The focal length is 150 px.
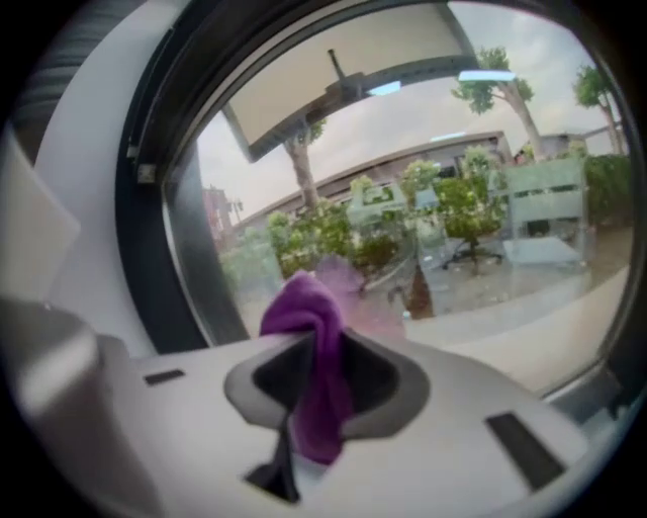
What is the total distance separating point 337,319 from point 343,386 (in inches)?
2.09

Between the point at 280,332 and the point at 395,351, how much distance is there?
0.247ft

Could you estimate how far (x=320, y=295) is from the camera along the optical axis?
0.350 ft

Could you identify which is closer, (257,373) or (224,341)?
(257,373)

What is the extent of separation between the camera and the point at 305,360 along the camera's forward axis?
3.51 inches

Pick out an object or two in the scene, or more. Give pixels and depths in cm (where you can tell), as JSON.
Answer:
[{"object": "window glass", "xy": [445, 193]}, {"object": "cloth", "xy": [329, 353], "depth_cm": 9.6}]

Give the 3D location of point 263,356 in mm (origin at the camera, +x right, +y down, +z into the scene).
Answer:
(-30, 49, 62)

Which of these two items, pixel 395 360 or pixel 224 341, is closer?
pixel 395 360

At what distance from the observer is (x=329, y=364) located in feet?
0.31

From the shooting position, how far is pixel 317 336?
0.10 metres

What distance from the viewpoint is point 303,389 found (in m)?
0.09

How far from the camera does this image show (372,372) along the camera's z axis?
0.07 m

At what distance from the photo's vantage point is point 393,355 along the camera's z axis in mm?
63

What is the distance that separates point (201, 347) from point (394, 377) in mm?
449

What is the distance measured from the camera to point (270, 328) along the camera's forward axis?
0.332 ft

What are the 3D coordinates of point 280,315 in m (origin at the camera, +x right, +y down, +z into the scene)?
(-0.033, 0.044, 0.104)
